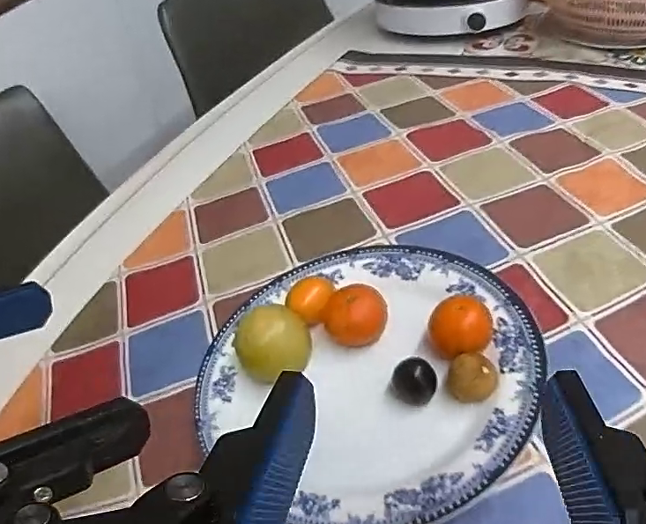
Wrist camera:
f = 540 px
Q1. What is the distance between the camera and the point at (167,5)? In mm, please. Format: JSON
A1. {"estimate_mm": 836}

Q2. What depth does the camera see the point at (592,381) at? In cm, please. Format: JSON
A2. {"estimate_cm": 28.7}

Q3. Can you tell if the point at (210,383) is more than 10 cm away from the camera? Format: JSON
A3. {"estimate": true}

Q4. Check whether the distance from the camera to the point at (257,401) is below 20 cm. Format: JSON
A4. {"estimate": false}

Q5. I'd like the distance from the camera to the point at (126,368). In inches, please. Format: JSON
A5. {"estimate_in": 15.4}

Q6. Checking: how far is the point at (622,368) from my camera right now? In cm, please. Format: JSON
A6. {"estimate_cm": 28.6}

